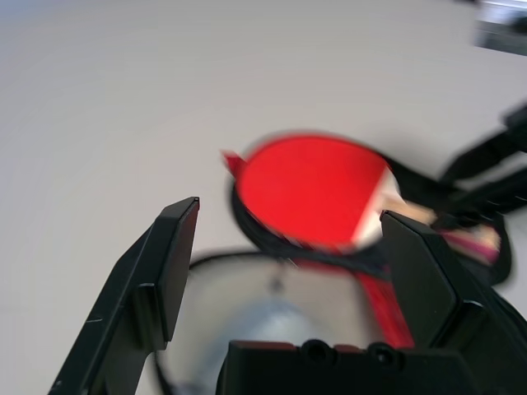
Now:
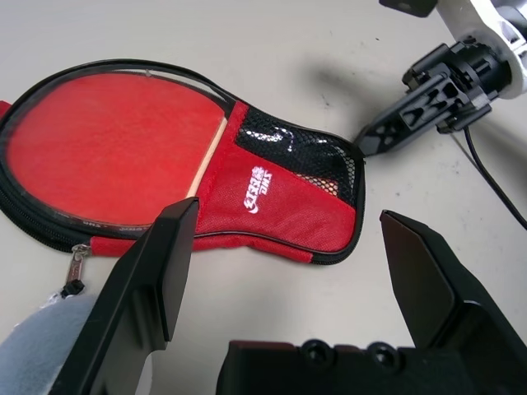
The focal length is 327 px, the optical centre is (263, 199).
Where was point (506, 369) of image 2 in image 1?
on the gripper
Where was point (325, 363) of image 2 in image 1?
on the gripper
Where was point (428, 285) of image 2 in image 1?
on the gripper
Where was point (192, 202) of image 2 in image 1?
on the gripper
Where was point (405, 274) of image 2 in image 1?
on the gripper
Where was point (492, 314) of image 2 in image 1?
on the gripper
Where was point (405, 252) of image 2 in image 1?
on the gripper
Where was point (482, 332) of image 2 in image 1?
on the gripper
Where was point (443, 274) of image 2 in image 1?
on the gripper
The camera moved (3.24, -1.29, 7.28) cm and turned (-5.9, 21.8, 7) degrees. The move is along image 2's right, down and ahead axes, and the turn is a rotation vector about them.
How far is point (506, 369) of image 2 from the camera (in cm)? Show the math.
Same point in image 1: it moves with the camera, so can't triangulate
Depth ≈ 6.8 cm
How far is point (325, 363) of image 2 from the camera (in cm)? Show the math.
Same point in image 1: it moves with the camera, so can't triangulate
Depth ≈ 5.8 cm
